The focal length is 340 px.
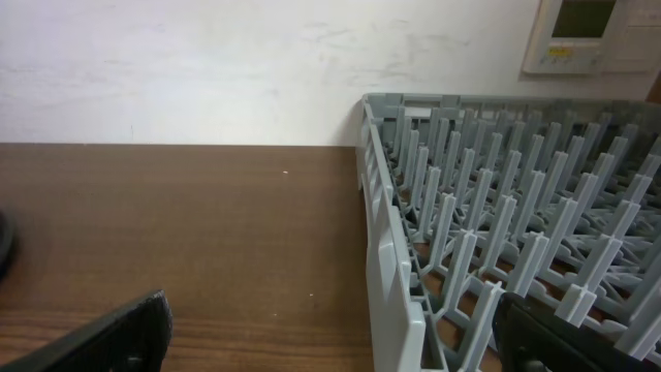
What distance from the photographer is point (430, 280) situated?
0.333 meters

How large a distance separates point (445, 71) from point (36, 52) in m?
0.678

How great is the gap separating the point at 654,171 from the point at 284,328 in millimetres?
494

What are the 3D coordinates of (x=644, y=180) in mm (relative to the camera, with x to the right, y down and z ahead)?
(377, -5, 394)

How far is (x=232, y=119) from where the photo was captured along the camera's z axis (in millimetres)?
604

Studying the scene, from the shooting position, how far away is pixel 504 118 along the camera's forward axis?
55.3cm

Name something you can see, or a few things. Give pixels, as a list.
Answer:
- grey rack (485, 238)

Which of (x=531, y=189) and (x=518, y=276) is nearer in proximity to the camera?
(x=518, y=276)

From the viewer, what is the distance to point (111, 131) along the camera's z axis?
2.021 feet

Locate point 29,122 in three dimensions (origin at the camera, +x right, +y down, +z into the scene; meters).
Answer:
(-0.545, -0.114, 0.606)

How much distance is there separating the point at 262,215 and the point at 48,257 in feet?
0.766

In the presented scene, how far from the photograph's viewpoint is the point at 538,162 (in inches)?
20.70

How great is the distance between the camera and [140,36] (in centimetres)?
53.4

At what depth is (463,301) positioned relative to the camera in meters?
0.312

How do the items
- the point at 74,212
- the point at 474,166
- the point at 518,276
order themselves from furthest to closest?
the point at 474,166 → the point at 74,212 → the point at 518,276

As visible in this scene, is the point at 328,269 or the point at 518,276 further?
the point at 328,269

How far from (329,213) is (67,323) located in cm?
28.6

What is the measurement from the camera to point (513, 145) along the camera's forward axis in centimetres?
54.8
